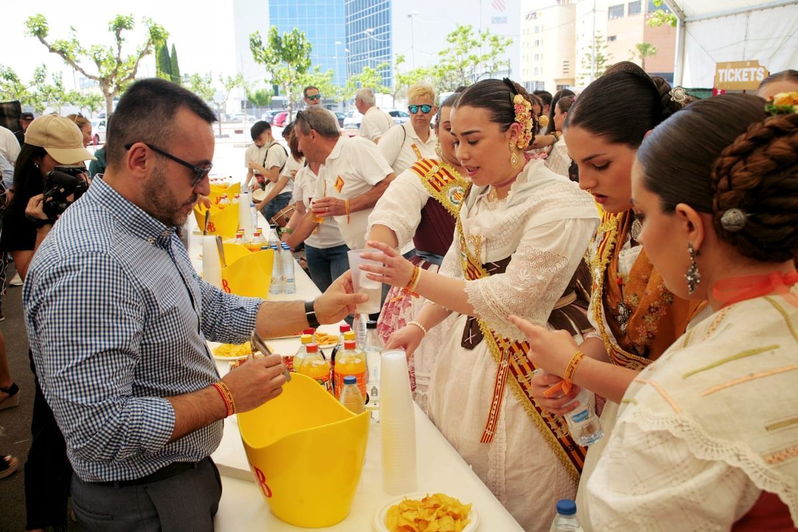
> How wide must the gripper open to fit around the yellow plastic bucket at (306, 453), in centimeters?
~25.8 cm
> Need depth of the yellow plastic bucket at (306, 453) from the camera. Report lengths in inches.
~59.6 in
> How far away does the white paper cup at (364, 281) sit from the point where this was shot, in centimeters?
~197.5 cm
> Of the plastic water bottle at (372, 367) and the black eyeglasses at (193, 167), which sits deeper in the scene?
the plastic water bottle
